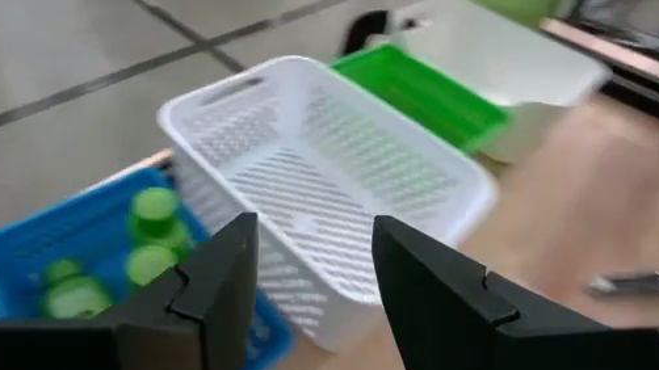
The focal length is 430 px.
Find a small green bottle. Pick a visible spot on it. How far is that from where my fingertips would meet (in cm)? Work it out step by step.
Where the fingertips would meet: at (319, 240), depth ~ 11.0 cm
Small green bottle: at (76, 298), depth ~ 24.7 cm
Forward = object depth - fingertip depth = 24.7 - 11.0 = 13.7 cm
Right of the fingertips ~ -12.9 cm
Down from the fingertips ~ 5.8 cm
Straight-line distance = sqrt(forward**2 + right**2 + down**2) = sqrt(13.7**2 + (-12.9)**2 + 5.8**2) = 19.7 cm
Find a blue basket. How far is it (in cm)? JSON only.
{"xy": [76, 230], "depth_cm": 26.9}
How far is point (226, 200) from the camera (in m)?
0.252
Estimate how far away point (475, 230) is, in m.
0.360
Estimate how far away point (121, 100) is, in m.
1.810
